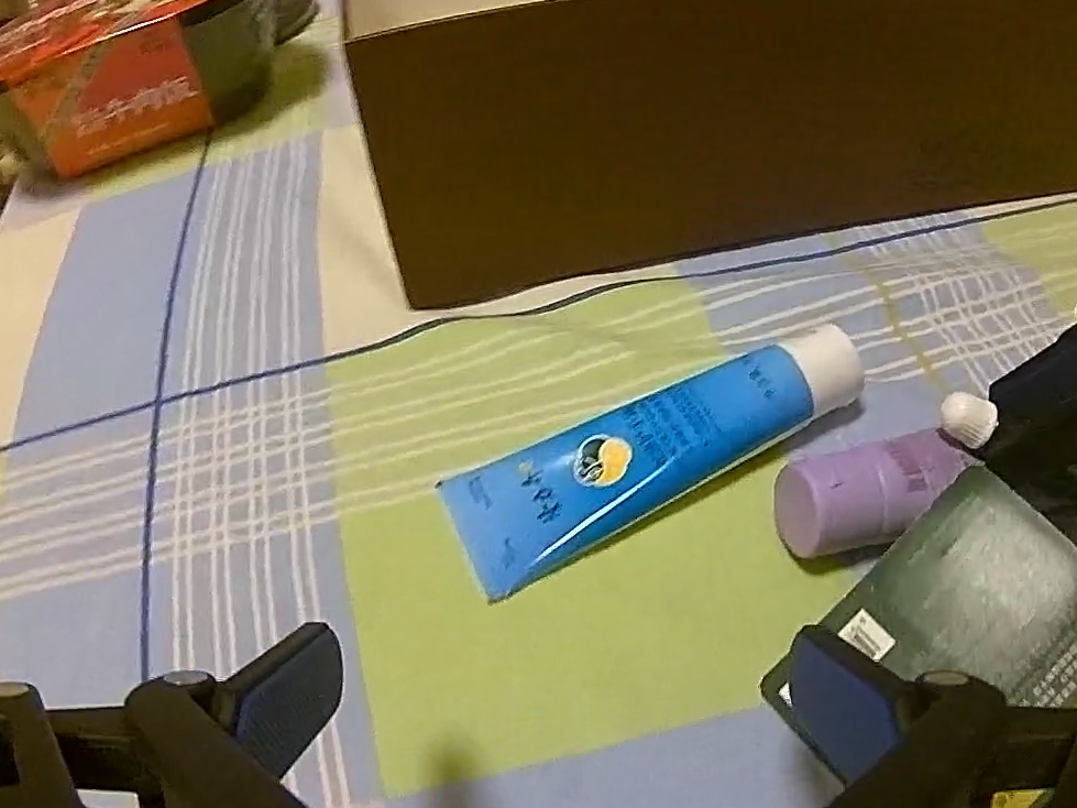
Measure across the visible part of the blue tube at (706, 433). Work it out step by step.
Actual size: about 13.8 cm
Opposite edges: (463, 544), (859, 364)
Apparent size = sqrt((859 - 463)^2 + (544 - 364)^2) = 435 px
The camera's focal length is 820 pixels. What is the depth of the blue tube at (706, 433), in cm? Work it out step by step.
Distance from the camera = focal length * actual size / apparent size = 820 * 13.8 / 435 = 26.0 cm
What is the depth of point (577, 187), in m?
0.28
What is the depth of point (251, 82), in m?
0.41
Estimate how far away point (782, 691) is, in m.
0.21
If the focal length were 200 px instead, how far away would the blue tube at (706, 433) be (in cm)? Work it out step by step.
Distance from the camera = focal length * actual size / apparent size = 200 * 13.8 / 435 = 6.3 cm
